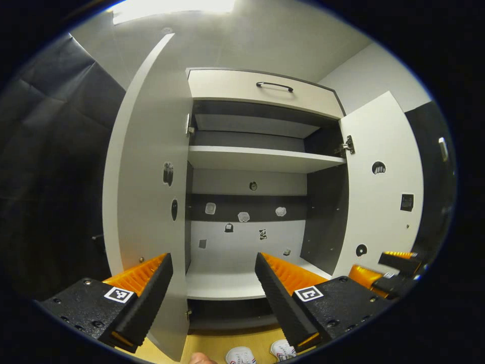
The drawer @ [264, 91] is how far from the camera?
Options: 129.7 centimetres | 23.9 centimetres | 42.0 centimetres | 73.8 centimetres
42.0 centimetres
What's the depth to pixel [313, 142]?
Options: 7.5 centimetres | 63.9 centimetres | 31.2 centimetres | 15.3 centimetres
63.9 centimetres
What depth does the camera see pixel [117, 220] at?
Options: 8.8 centimetres | 37.3 centimetres | 18.2 centimetres
8.8 centimetres
Determine whether pixel [231, 180] is positioned farther from the camera than pixel [127, 129].
Options: No | Yes
Yes
The drawer @ [264, 91] and pixel [117, 220]: distance?
Options: 97.8 centimetres | 188.6 centimetres | 50.7 centimetres
50.7 centimetres
